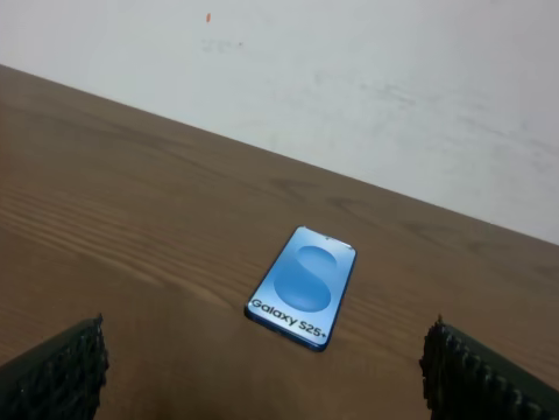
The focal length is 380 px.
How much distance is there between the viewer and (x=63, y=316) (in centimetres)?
26.9

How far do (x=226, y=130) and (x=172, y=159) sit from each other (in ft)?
0.438

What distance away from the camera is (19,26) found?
0.580m

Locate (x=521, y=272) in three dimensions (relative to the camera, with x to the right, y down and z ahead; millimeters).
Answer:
(327, 85, 517)

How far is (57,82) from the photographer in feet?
2.016

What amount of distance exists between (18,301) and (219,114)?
0.410 m

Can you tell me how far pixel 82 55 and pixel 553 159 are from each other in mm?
742

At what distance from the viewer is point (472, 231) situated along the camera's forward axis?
0.583 m

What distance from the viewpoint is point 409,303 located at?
15.50 inches

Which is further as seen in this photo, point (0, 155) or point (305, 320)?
point (0, 155)

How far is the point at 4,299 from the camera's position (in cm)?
26.6

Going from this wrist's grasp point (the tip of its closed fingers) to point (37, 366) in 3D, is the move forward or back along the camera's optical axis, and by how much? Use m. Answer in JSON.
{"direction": "back", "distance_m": 0.026}

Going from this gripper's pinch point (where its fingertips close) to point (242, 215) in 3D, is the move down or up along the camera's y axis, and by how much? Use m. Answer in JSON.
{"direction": "up", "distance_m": 0.028}

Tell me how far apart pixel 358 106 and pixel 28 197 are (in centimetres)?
44.2

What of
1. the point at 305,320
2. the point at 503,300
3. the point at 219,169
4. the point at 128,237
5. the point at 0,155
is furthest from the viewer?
the point at 219,169

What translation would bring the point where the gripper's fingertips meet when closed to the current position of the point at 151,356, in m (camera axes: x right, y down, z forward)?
(-0.087, 0.069, 0.168)

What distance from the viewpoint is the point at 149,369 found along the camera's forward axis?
0.255 meters

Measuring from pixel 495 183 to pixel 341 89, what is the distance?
28.6 centimetres

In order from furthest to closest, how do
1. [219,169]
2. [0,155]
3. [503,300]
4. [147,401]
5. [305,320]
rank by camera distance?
[219,169]
[503,300]
[0,155]
[305,320]
[147,401]

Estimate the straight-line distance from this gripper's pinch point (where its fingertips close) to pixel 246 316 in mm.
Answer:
231

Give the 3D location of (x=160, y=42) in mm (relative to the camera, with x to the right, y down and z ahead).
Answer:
(-180, -252, 563)

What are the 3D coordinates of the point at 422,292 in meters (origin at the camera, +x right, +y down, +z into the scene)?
(0.156, 0.090, 0.418)

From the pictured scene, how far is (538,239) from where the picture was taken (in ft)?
2.067

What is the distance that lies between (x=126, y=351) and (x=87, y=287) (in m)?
0.069

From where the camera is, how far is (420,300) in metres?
0.405

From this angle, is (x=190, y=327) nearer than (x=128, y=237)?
Yes

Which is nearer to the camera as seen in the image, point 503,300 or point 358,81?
point 503,300
